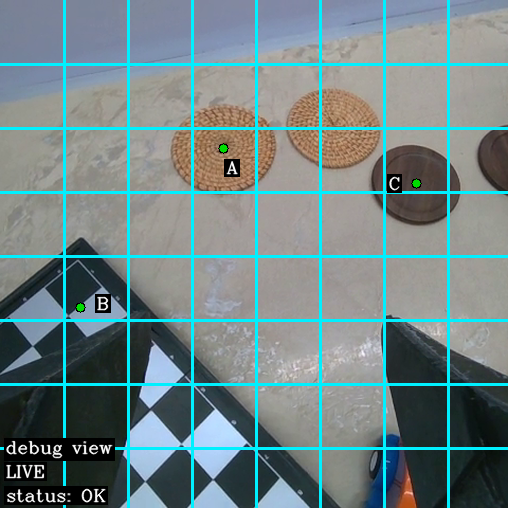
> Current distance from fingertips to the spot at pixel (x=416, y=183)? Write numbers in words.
thirty-two centimetres
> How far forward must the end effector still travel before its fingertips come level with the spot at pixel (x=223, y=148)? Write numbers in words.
twenty-nine centimetres
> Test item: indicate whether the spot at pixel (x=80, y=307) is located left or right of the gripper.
left
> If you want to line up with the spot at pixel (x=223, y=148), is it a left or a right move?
left
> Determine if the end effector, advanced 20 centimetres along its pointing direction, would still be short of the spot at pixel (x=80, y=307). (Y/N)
N
